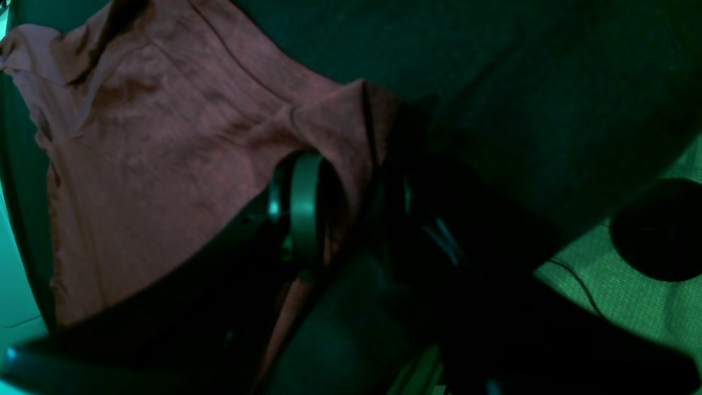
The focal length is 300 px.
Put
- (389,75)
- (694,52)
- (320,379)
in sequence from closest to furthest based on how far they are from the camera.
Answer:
(694,52) → (389,75) → (320,379)

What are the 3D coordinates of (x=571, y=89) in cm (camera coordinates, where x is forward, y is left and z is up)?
(8.8, -6.4, 3.2)

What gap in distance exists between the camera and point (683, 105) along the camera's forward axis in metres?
0.08

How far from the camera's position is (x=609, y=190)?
0.297 feet

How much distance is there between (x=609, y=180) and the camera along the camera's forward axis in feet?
0.29

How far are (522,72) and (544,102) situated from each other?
1.2cm

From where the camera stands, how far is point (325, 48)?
0.411 ft

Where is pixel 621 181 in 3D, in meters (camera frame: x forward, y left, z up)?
(0.089, -0.080, 0.005)

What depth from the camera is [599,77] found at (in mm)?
84

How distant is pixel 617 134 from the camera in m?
0.09

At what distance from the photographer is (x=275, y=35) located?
5.42 inches

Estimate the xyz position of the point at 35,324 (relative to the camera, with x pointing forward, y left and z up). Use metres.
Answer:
(0.577, 0.619, -0.248)

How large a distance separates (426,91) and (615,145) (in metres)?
0.06

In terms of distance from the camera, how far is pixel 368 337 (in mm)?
135

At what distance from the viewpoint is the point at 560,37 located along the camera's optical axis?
0.09 meters

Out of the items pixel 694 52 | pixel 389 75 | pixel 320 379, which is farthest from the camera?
pixel 320 379

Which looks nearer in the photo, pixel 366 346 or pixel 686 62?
pixel 686 62

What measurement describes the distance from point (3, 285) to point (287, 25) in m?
0.82

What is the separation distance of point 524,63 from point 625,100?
0.03 metres

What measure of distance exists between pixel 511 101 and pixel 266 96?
10.0cm

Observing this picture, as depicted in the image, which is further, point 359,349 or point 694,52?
point 359,349

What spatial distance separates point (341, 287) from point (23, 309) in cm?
79.3

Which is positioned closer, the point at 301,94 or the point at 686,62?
the point at 686,62
